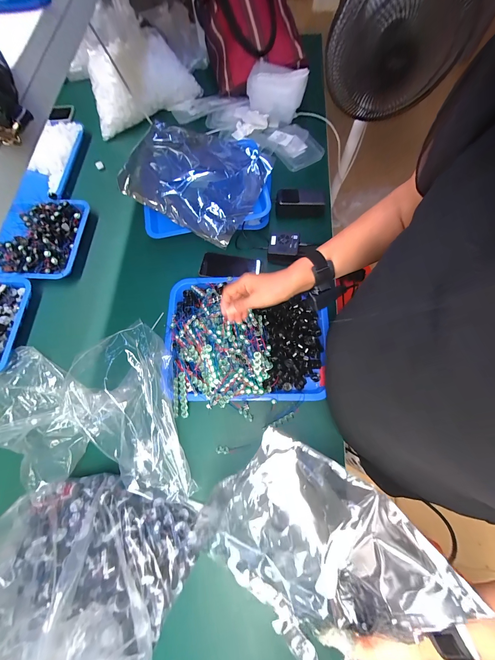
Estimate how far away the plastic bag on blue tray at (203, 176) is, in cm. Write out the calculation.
Edges: (138, 144), (253, 210)
Real size parallel to the image plane: about 34.2 cm
Size in the image = sqrt((253 - 138)^2 + (210 - 144)^2) = 133 px
Focal length: about 250 px
Depth = focal length * real size / size in the image = 250 * 34.2 / 133 = 64.3 cm
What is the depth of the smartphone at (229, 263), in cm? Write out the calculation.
Edges: (201, 263), (260, 270)
Real size parallel to the image plane: about 16.4 cm
Size in the image = sqrt((260 - 201)^2 + (270 - 263)^2) = 59 px
Depth = focal length * real size / size in the image = 250 * 16.4 / 59 = 69.5 cm
